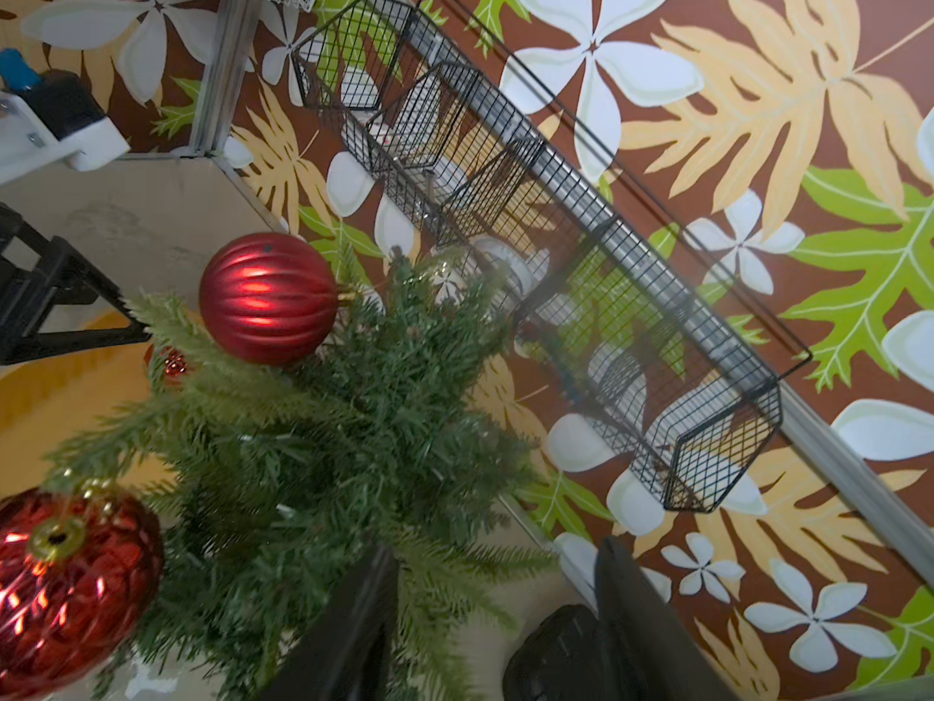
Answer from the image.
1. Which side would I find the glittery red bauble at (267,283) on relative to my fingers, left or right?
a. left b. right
a
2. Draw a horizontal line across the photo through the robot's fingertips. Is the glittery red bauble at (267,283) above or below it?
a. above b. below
a
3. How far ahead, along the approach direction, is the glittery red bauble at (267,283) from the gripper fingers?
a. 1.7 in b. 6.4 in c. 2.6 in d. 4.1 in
d
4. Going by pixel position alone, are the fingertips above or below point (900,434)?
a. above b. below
b
